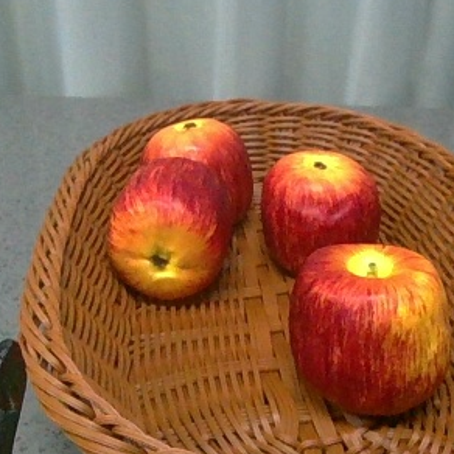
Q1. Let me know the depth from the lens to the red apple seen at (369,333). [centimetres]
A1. 23.7 centimeters

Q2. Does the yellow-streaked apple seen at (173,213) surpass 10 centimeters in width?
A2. No

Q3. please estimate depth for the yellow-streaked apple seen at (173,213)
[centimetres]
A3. 30.6 centimeters

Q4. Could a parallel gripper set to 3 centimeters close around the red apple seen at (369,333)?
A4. No

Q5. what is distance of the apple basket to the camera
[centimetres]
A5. 27.7 centimeters

